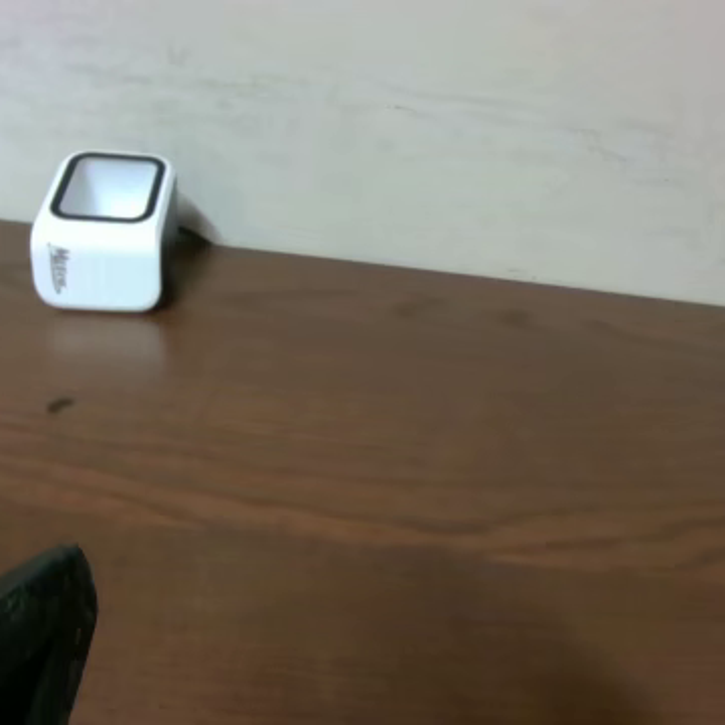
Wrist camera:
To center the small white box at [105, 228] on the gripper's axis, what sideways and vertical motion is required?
left by 21.7 cm; down by 3.5 cm
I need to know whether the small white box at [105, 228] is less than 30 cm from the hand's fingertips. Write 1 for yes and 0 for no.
0
